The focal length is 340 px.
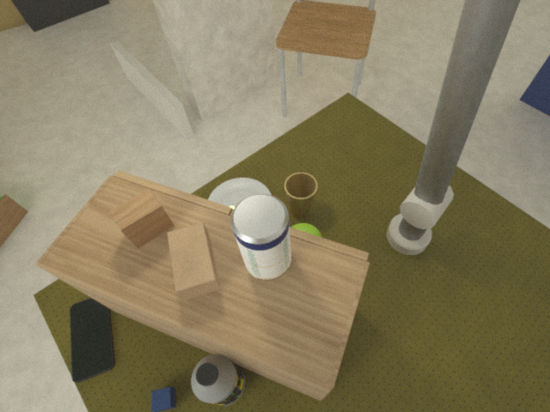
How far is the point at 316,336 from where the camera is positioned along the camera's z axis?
0.427 meters

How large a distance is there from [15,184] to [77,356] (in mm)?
1572

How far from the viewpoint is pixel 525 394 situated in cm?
57.3

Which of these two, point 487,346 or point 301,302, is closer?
point 301,302

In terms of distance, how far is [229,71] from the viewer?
6.225ft

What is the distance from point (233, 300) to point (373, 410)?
344 mm

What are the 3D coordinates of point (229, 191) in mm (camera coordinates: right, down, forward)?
(-111, -34, 844)

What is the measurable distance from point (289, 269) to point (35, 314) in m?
1.442

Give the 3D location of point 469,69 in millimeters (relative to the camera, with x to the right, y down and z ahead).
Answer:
(230, -162, 388)

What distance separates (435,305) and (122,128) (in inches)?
75.54

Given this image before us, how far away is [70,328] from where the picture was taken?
2.269ft

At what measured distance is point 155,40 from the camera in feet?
8.148

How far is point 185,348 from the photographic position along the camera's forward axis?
66.2cm

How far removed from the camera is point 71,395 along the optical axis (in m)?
1.284

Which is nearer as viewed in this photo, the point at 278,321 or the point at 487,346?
the point at 278,321

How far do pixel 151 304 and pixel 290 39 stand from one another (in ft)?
4.909

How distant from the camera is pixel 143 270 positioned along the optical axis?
493 mm

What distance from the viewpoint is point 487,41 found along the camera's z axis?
1.176ft

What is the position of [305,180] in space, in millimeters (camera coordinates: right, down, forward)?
(70, -56, 757)

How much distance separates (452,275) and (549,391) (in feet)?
0.812
